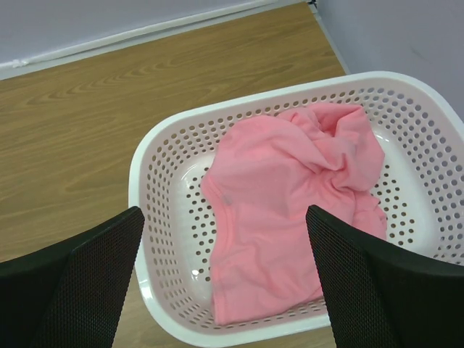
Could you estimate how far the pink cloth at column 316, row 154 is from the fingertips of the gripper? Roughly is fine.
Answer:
about 0.20 m
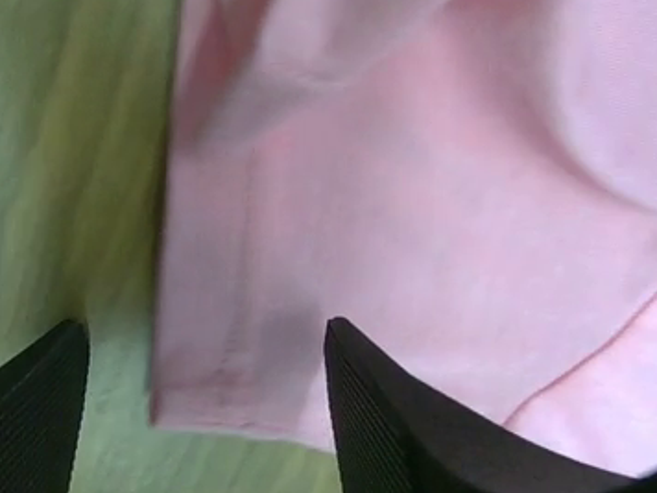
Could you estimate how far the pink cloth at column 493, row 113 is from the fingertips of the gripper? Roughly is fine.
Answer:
about 0.07 m
